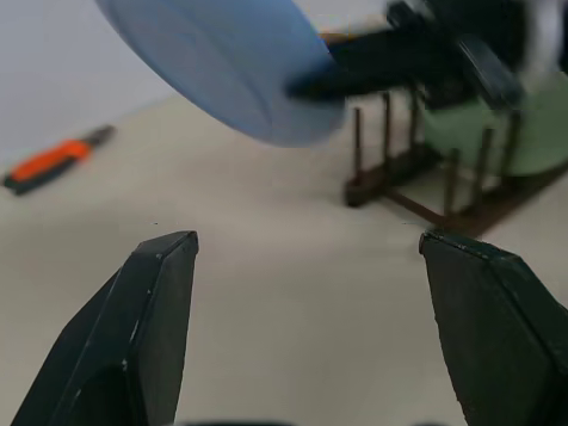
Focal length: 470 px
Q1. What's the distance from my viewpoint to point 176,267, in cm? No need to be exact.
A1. Approx. 8 centimeters.

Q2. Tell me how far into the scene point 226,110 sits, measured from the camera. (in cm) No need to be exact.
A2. Approx. 30 centimeters.

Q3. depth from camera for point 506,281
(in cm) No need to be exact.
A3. Approx. 7 centimeters.

